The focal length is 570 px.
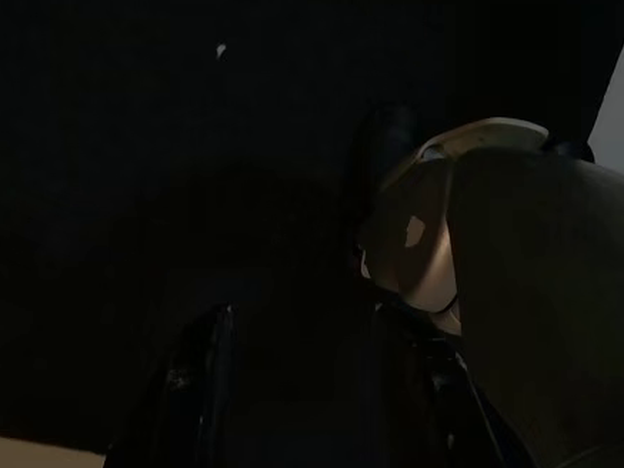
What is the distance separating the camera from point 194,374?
80 millimetres

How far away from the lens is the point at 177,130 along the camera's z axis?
21.69 inches

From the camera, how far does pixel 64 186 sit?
0.538 meters

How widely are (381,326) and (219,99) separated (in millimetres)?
482

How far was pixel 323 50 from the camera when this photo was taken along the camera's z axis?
56.4 cm

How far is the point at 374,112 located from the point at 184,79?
0.190 meters

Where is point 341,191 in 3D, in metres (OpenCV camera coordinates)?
(0.029, -0.042, 0.588)

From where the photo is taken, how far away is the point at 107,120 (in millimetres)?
537

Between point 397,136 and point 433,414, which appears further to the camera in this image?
point 397,136

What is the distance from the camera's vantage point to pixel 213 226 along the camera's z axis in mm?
573

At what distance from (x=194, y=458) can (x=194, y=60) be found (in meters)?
0.522

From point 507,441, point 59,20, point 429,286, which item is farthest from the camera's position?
point 59,20

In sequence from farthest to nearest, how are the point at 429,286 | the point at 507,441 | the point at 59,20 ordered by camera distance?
the point at 59,20 > the point at 429,286 > the point at 507,441

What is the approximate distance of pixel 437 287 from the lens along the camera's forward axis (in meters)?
0.257

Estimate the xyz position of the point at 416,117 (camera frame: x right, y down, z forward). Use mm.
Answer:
(103, -116, 591)

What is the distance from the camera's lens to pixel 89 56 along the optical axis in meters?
0.528

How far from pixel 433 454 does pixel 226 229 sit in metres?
0.511

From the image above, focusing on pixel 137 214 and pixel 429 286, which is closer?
pixel 429 286

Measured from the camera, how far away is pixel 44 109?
525 millimetres

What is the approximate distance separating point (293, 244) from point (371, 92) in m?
0.171

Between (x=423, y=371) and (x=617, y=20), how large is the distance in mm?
656

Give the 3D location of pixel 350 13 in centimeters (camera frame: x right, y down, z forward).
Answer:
(3.6, -21.2, 56.4)
